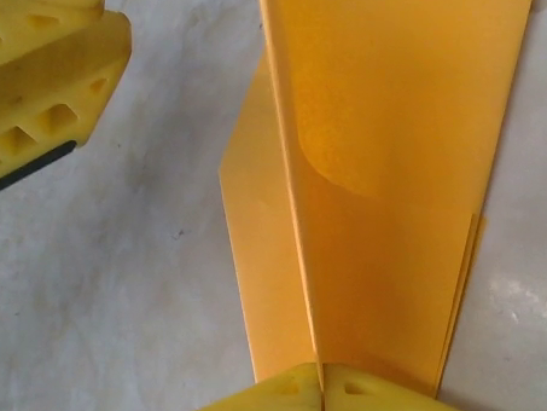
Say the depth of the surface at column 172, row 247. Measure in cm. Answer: approx. 17.9 cm
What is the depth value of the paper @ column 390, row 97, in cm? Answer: approx. 11.0 cm
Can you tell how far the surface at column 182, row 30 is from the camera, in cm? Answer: approx. 23.6 cm
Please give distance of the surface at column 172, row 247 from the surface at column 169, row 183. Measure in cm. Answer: approx. 3.0 cm
